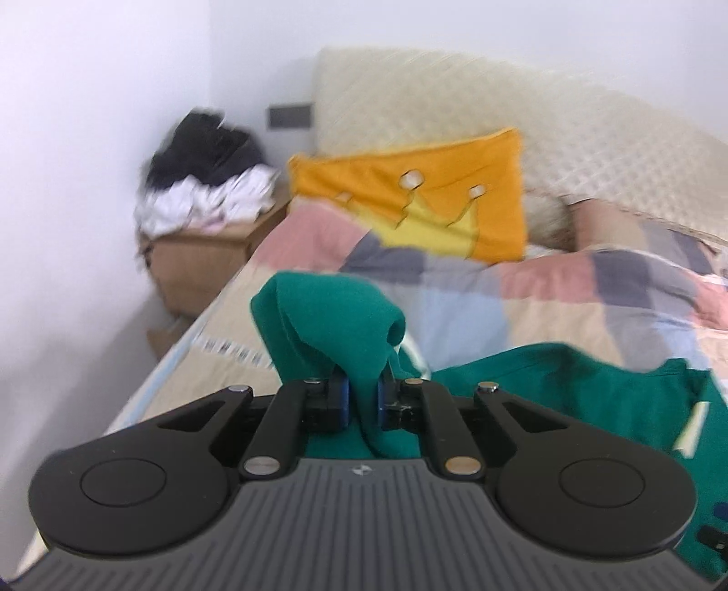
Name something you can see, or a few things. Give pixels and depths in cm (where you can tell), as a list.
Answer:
- orange crown pillow (437, 204): 80.6 cm
- patchwork duvet (568, 291): 63.5 cm
- quilted headboard (545, 127): 79.4 cm
- brown nightstand (200, 262): 87.0 cm
- green sleeve (328, 318)

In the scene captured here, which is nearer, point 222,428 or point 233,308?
point 222,428

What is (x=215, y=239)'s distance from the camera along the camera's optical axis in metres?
0.833

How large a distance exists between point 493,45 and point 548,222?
1.827ft

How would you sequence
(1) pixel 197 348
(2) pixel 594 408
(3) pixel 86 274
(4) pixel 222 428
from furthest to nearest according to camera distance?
(3) pixel 86 274
(1) pixel 197 348
(2) pixel 594 408
(4) pixel 222 428

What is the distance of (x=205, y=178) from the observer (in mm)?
889

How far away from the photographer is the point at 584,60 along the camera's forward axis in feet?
2.295

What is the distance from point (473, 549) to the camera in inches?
1.48

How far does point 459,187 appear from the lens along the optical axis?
0.803 metres

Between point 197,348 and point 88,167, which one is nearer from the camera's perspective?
point 197,348

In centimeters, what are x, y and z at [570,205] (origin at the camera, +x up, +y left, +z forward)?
(23.9, -60.7, 86.3)

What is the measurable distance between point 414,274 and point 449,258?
114 mm

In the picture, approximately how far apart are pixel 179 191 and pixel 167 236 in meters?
0.144

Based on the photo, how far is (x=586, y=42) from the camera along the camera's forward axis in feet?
2.190

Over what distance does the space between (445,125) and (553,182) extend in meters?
0.353

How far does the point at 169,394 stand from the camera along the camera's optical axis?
0.419 m

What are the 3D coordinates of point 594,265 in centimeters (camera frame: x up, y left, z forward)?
(4.8, -52.7, 65.7)

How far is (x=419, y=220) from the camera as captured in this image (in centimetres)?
79.1
